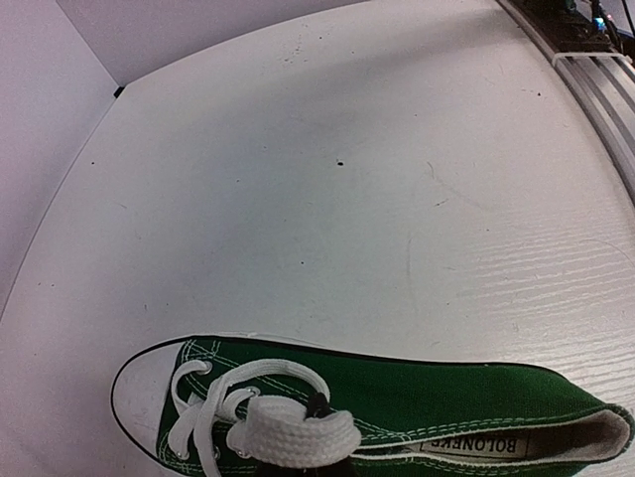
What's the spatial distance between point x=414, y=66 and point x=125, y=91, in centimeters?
It's about 58.2 cm.
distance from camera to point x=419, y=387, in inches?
Point x=419, y=387 sits about 4.9 in away.
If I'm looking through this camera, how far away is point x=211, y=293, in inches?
It's 9.3 in away.
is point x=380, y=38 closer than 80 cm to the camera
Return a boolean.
True
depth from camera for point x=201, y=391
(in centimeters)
Its depth is about 14.8 cm.
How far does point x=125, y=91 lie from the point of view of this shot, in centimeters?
The depth is 59.3 cm.
